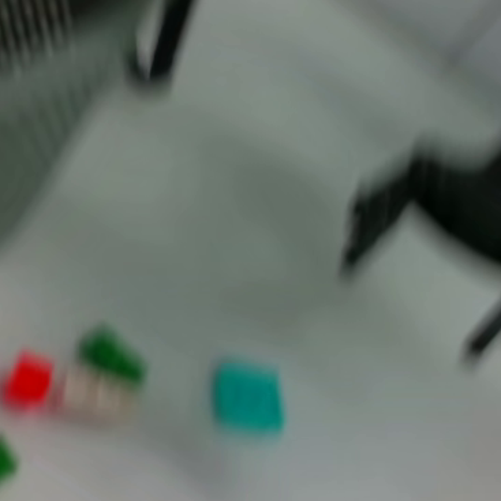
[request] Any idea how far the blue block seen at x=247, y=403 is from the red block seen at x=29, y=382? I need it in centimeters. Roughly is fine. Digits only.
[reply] 11
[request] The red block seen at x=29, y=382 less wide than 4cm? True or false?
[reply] True.
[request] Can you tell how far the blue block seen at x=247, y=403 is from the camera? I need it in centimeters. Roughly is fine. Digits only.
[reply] 40
